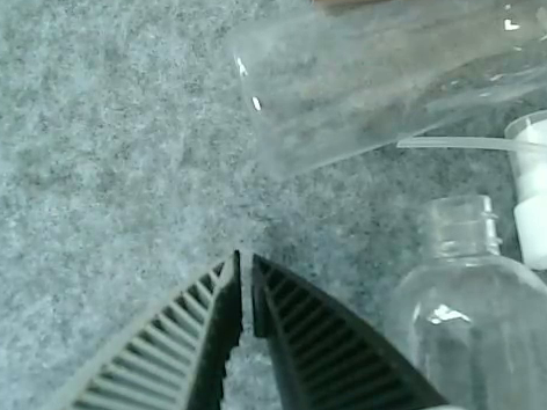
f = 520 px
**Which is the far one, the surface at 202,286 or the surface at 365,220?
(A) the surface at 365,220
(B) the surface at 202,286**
(A) the surface at 365,220

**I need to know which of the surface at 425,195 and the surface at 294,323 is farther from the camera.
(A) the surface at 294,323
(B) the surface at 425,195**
(B) the surface at 425,195

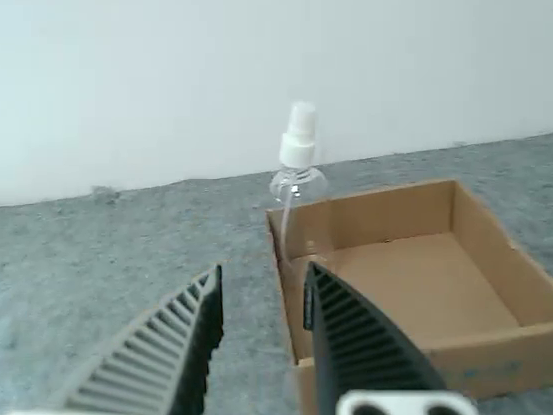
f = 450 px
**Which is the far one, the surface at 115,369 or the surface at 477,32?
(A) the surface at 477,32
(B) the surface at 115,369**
(A) the surface at 477,32

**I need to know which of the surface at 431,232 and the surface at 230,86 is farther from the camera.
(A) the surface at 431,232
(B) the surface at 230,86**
(B) the surface at 230,86

